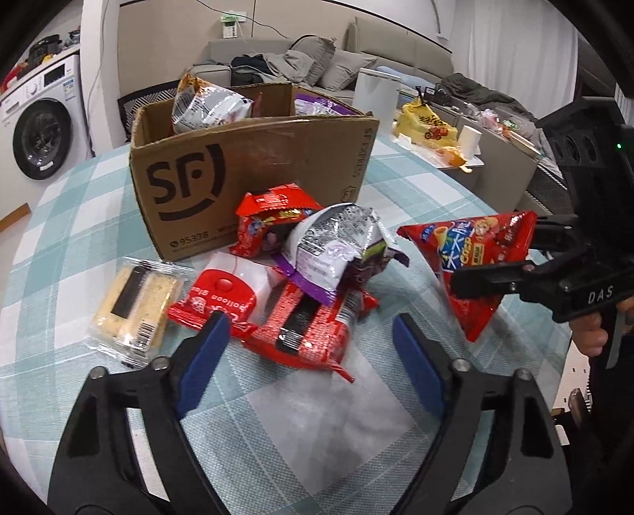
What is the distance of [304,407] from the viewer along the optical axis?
5.79 inches

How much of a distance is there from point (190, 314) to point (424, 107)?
1244mm

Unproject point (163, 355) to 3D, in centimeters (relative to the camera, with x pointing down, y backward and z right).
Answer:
(8.6, -15.7, -11.8)

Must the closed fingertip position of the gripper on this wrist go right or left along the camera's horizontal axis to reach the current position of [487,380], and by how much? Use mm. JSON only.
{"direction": "right", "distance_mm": 59}

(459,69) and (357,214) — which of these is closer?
(357,214)

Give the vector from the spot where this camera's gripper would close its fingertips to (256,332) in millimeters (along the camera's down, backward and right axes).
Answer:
(23, -28, -36)

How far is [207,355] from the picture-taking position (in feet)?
0.27

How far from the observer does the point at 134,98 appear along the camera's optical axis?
1.52 metres

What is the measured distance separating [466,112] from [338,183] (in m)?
1.62

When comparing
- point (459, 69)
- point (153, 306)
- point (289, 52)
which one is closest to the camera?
point (153, 306)

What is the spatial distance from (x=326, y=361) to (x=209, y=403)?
9.2 centimetres

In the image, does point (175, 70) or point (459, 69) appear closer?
point (175, 70)

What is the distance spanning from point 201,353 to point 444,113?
1.68 m

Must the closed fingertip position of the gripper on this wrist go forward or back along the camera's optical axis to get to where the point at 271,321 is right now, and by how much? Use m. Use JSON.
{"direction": "forward", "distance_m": 0.031}

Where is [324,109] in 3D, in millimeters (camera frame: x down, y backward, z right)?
(-162, -251, 16)

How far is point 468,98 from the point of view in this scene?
5.901 feet

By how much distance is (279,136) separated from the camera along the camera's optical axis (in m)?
0.19

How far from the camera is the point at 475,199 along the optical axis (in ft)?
1.35

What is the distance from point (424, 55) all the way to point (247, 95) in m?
3.82

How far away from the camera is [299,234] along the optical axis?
19.2 cm

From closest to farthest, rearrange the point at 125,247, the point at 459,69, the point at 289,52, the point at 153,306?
the point at 153,306, the point at 125,247, the point at 289,52, the point at 459,69

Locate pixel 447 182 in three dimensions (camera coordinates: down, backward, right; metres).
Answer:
(-0.138, -0.441, 0.287)

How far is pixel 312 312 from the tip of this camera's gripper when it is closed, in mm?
41

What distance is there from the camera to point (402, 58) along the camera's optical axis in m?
2.37

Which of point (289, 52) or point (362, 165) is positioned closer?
point (362, 165)

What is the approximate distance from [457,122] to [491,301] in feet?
5.01

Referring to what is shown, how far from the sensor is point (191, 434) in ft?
0.38
